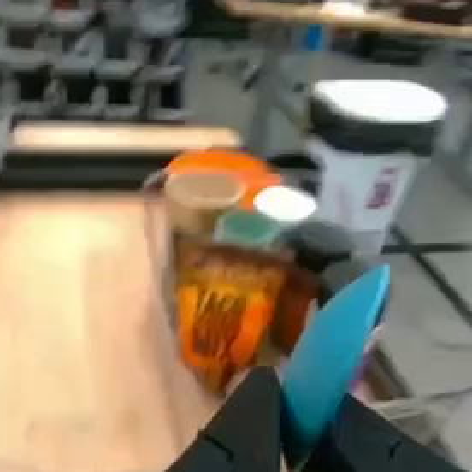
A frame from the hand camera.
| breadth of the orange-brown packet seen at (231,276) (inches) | 2.3 |
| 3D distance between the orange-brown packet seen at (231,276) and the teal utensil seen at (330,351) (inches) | 10.1 |
